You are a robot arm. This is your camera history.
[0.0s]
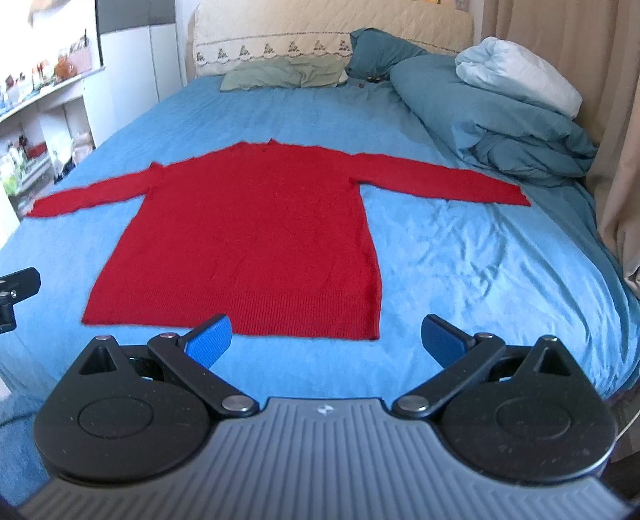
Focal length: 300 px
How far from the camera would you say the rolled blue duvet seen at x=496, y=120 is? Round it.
62 centimetres
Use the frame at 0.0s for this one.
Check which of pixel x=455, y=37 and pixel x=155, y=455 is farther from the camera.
pixel x=455, y=37
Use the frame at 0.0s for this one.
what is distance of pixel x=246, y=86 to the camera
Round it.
131 centimetres
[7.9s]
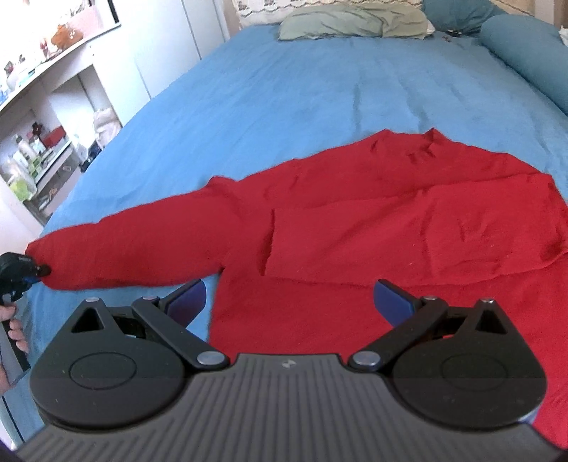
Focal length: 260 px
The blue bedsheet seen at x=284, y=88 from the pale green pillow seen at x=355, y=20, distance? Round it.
59 centimetres
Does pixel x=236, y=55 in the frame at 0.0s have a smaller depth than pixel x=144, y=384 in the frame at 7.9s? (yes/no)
no
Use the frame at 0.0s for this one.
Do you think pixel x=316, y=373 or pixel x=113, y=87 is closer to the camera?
pixel x=316, y=373
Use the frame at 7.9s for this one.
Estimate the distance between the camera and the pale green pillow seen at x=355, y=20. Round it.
79 centimetres
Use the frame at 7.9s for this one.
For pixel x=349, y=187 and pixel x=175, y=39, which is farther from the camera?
pixel x=175, y=39
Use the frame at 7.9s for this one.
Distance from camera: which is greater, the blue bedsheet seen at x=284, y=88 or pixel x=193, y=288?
the blue bedsheet seen at x=284, y=88
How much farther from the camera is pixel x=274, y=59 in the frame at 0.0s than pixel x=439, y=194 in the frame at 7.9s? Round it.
122 centimetres
